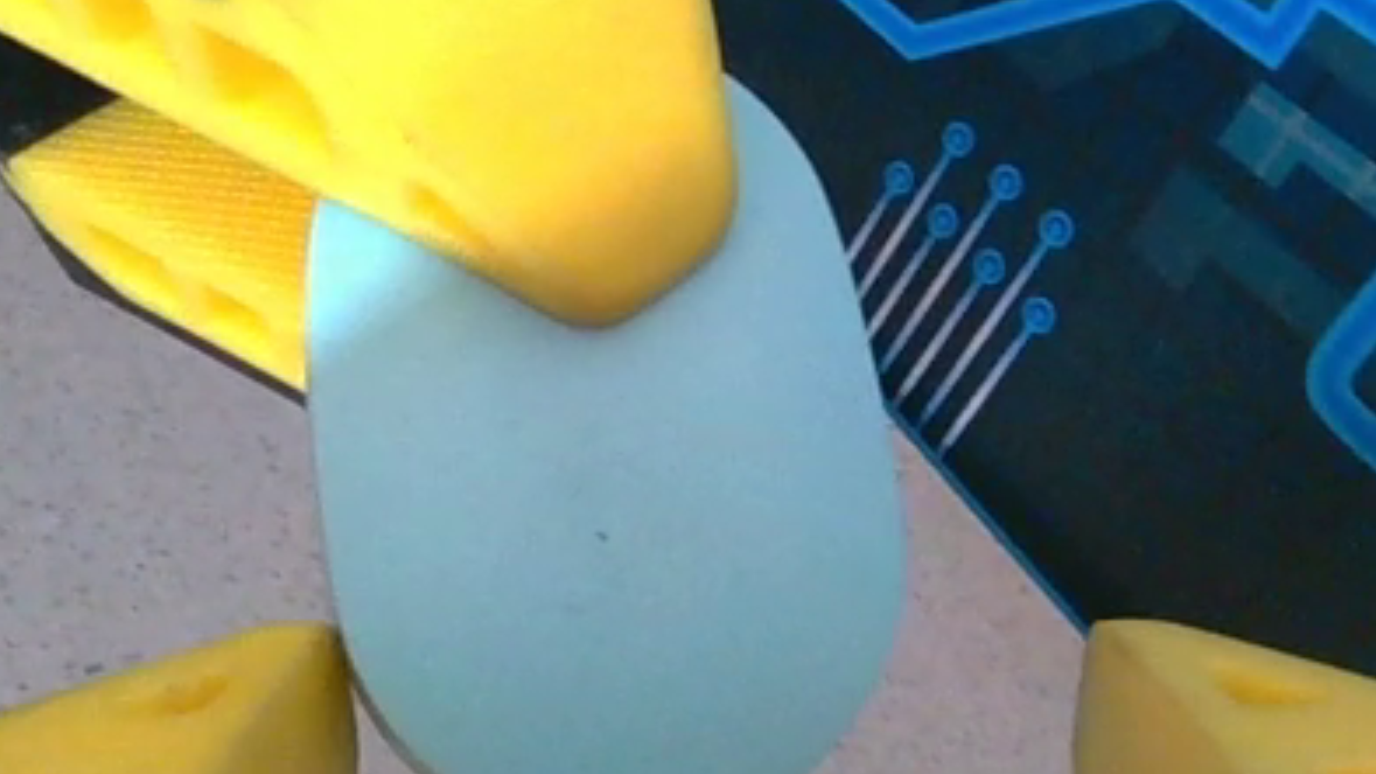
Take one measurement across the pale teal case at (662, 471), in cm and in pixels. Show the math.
Actual size ~ 3.9 cm
Opposite edges: (328, 567), (883, 408)
Size in pixels = sqrt((883 - 328)**2 + (567 - 408)**2) = 577 px
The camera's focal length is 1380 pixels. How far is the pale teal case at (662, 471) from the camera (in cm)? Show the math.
Distance from the camera = focal length * actual size / size in pixels = 1380 * 3.9 / 577 = 9.3 cm
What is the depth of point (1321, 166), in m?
0.569
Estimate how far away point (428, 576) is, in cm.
8.5
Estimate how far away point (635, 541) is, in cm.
8.9
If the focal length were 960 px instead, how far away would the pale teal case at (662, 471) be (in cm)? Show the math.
Distance from the camera = focal length * actual size / size in pixels = 960 * 3.9 / 577 = 6.5 cm
